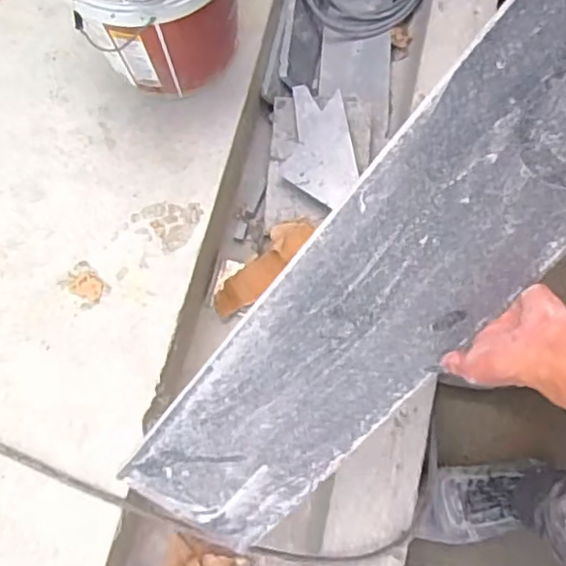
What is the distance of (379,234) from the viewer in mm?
595

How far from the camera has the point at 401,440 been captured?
1.022 m

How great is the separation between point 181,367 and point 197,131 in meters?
0.456

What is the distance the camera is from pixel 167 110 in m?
1.188

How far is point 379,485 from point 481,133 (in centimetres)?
63.4

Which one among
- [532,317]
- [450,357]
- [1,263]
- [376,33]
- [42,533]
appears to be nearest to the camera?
[532,317]

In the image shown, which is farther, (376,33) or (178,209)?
(376,33)

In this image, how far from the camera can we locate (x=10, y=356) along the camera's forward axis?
3.546 ft

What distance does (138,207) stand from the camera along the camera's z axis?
1.137m

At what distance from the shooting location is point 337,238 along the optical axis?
0.603 meters

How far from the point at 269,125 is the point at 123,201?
0.377m

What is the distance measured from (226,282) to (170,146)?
0.945ft

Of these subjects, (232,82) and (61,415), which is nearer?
(61,415)

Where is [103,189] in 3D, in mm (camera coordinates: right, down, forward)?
(-336, -175, 1150)

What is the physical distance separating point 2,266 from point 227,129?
0.480 metres

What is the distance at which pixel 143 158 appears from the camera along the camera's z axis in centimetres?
116.6

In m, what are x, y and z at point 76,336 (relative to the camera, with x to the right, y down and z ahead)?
(-0.356, 0.090, 1.083)

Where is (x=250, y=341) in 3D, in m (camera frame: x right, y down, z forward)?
(-0.035, 0.060, 0.674)

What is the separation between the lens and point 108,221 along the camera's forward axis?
1133 mm

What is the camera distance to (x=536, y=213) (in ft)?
1.862

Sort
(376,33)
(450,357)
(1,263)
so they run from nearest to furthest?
(450,357), (1,263), (376,33)

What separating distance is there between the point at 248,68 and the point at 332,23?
0.289 m
